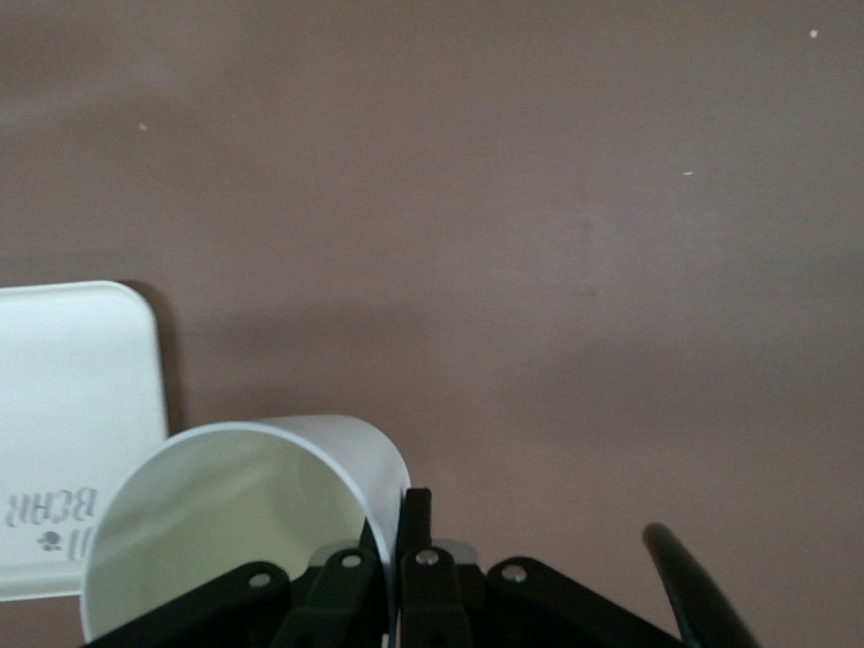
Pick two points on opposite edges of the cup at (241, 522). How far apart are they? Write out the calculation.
Real span ≈ 7.8 cm
Edges: (93, 538), (399, 505)
Span in pixels = √((399 − 93)² + (538 − 505)²) = 308 px
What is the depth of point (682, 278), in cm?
36.8
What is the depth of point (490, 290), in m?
0.37
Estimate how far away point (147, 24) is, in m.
0.35
